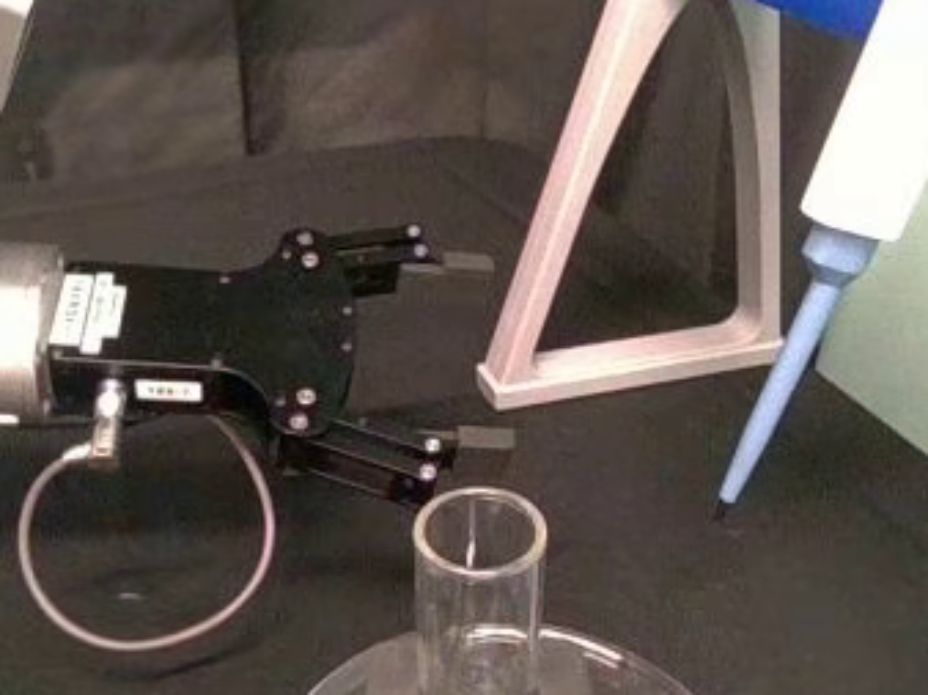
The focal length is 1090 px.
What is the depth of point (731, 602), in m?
0.417
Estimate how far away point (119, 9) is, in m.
0.708
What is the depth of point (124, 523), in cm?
43.5
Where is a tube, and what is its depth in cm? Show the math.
Position in the image: (479, 534)
Opposite edges: (421, 692), (536, 692)
Size in pixels = 536 − 421 = 115 px
True size ≈ 1.5 cm
Depth = focal length × true size ÷ size in pixels = 1090 × 1.5 ÷ 115 = 14.2 cm
